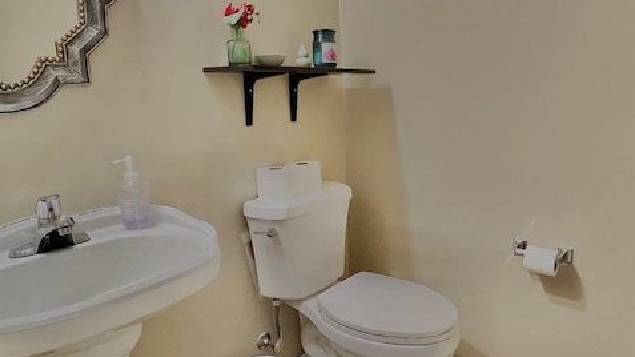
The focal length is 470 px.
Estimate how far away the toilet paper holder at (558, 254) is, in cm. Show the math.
Opposite edges: (511, 249), (572, 261)
Real span ≈ 21.5 cm
Span in pixels = √((572 - 511)² + (261 - 249)²) = 62 px
Distance = focal length · real span / span in pixels = 470 · 21.5 / 62 = 163.0 cm
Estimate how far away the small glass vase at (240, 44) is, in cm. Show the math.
Opposite edges: (237, 27), (240, 66)
Real span ≈ 12.4 cm
Span in pixels = √((240 - 237)² + (66 - 27)²) = 39 px
Distance = focal length · real span / span in pixels = 470 · 12.4 / 39 = 149.4 cm
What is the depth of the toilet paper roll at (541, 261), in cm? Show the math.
Opposite edges: (522, 261), (557, 261)
Real span ≈ 11.6 cm
Span in pixels = 557 - 522 = 35 px
Distance = focal length · real span / span in pixels = 470 · 11.6 / 35 = 155.8 cm
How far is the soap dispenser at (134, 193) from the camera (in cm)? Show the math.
Opposite edges: (127, 156), (139, 230)
Real span ≈ 19.9 cm
Span in pixels = √((139 - 127)² + (230 - 156)²) = 75 px
Distance = focal length · real span / span in pixels = 470 · 19.9 / 75 = 124.7 cm
